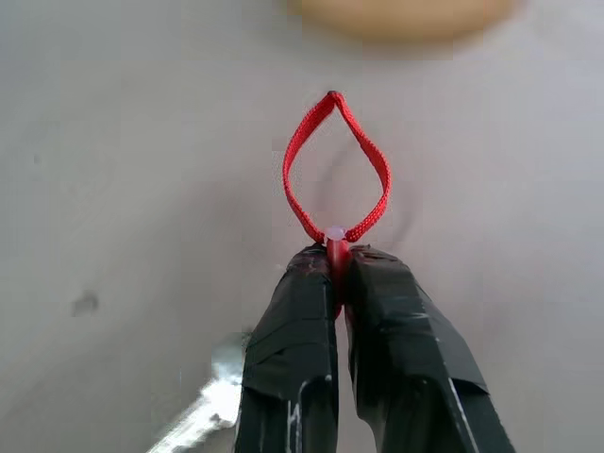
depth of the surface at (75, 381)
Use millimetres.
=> Roughly 108 millimetres from the viewpoint.
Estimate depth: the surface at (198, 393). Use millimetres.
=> Roughly 105 millimetres from the viewpoint.
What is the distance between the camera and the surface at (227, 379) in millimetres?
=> The depth is 105 millimetres.
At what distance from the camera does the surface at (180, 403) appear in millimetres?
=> Maybe 104 millimetres.
